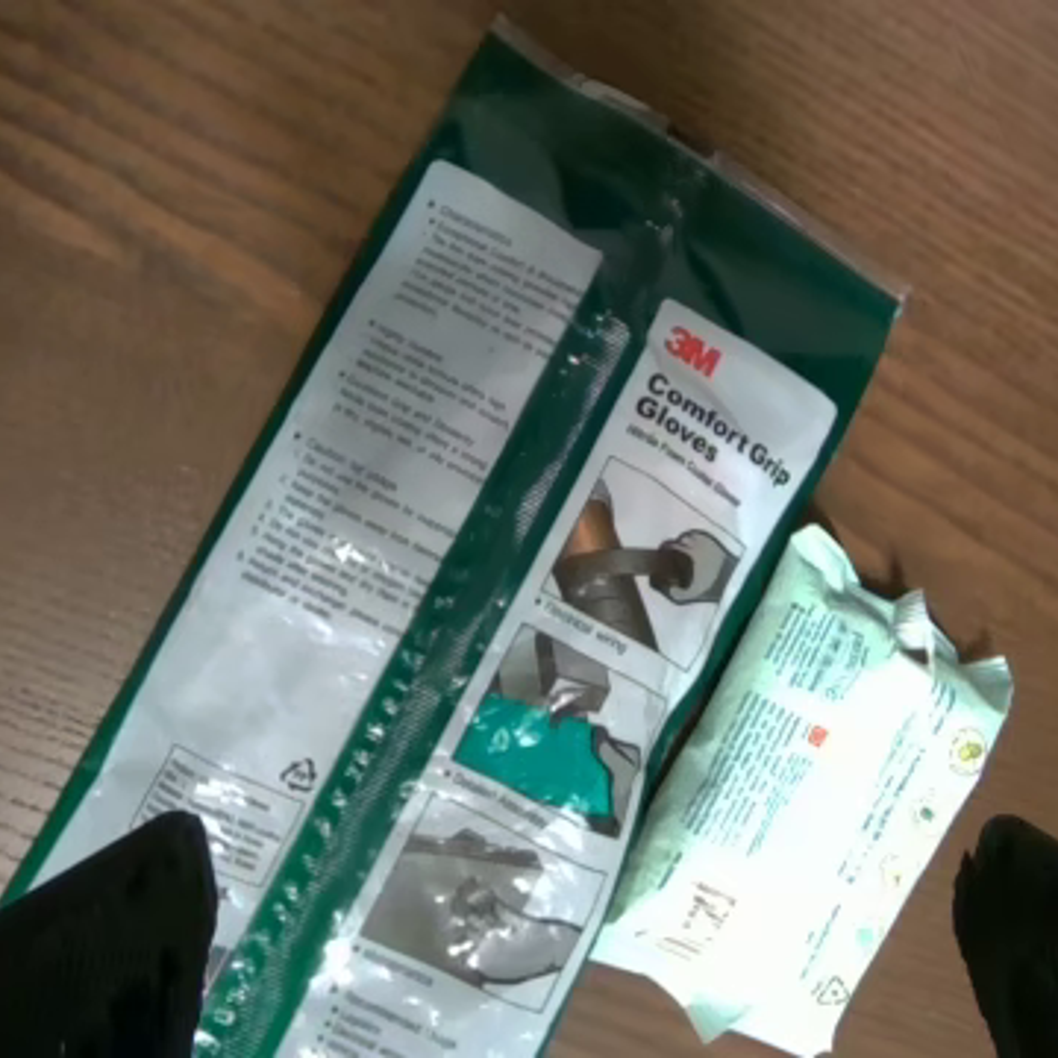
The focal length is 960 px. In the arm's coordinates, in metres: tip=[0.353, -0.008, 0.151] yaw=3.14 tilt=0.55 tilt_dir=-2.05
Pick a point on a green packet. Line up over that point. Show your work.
Green packet: at (465, 598)
Where the gripper would land: (413, 678)
Error right in the image ≈ 0.012 m
Error up in the image ≈ 0.020 m
Image right, in the arm's axes = (cos(yaw), sin(yaw)) = (cos(3.14), sin(3.14)) = (-1.000, 0.002)
Image up, in the arm's axes = (-sin(yaw), cos(yaw)) = (-0.002, -1.000)
Move = error right × image right + error up × image up = 0.012 × (-1.000, 0.002) + 0.020 × (-0.002, -1.000) = (-0.012, -0.020) m
Goal = tip + move = (0.353, -0.008) + (-0.012, -0.020) = (0.341, -0.028) m
Distance to move = √((-0.012)² + (-0.020)²) = 0.023 m
Lined up to begin with (within 0.02 m)? 0.023 ≥ 0.02, so no
